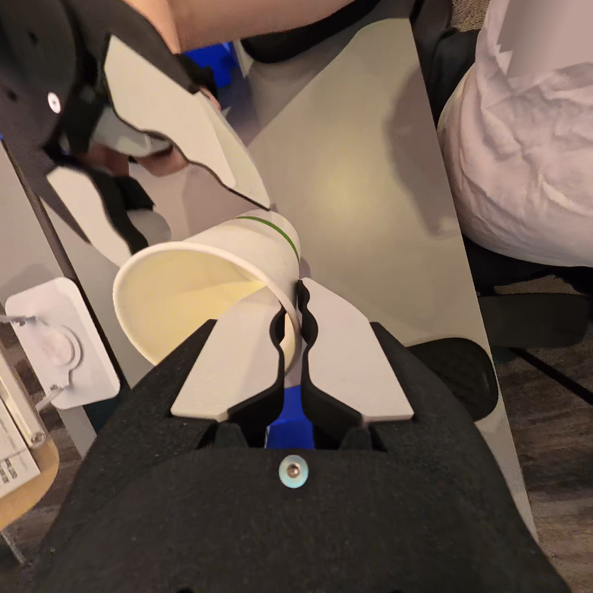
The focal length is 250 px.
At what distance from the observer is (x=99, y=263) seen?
0.408 m

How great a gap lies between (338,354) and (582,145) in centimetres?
28.5

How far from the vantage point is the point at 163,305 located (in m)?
0.134

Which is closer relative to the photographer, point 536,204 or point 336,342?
point 336,342

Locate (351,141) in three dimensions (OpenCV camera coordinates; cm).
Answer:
(7.1, -19.9, 32.0)

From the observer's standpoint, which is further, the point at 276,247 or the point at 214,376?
the point at 276,247

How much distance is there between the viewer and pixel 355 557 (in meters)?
0.039

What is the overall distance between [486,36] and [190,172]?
372 mm

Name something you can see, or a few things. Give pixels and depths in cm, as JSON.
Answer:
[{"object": "grey counter", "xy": [369, 208], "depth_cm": 33.3}, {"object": "white paper cup", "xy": [212, 282], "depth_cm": 15.1}]

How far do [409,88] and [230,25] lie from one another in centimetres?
21.6

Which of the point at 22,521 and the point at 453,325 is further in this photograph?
the point at 22,521

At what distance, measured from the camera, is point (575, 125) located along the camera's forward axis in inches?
7.93

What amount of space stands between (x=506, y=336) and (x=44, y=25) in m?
0.606

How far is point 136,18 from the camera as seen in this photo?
101 millimetres

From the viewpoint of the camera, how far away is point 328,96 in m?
0.314

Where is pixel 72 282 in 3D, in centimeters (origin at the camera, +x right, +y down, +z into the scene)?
(-37.8, -2.4, 41.9)

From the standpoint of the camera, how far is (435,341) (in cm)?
34.6

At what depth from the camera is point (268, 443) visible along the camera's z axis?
33.0cm
